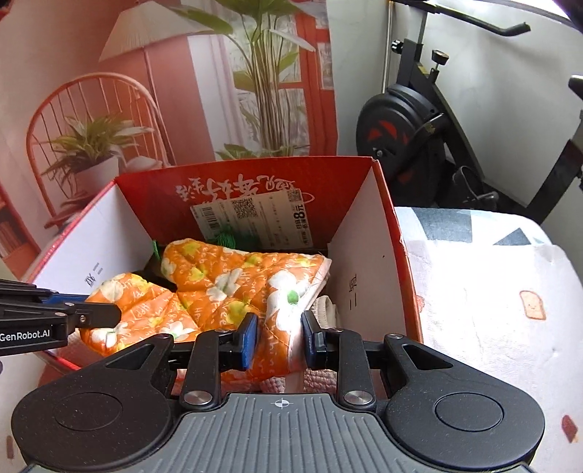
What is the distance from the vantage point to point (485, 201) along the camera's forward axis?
481 mm

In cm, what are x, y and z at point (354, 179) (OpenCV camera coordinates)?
(7.3, -7.5, 26.0)

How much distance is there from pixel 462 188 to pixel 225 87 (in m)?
0.650

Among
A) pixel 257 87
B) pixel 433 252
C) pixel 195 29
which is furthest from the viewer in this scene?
pixel 257 87

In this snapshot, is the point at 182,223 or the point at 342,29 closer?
the point at 182,223

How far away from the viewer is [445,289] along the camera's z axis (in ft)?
0.920

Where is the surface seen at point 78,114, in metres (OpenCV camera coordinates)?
(-0.540, -0.373, 0.504)

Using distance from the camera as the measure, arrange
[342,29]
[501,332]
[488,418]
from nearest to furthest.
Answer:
[488,418] < [501,332] < [342,29]

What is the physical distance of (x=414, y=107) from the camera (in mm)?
743

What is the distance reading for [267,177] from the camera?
0.896 ft

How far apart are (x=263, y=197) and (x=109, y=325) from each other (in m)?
0.200

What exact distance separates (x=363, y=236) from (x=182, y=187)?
0.682 ft

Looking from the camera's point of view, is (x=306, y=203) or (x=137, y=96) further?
(x=137, y=96)

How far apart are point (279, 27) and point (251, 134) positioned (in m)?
0.342

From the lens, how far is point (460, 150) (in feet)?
2.188

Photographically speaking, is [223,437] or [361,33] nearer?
[223,437]

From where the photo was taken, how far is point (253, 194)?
290 millimetres

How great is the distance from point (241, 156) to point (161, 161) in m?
0.241

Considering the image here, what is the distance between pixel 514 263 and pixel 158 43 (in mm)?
863

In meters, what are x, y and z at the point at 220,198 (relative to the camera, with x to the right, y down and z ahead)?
(-0.069, -0.064, 0.300)

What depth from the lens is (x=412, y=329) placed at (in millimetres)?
120

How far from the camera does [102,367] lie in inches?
2.43

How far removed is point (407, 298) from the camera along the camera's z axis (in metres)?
0.133
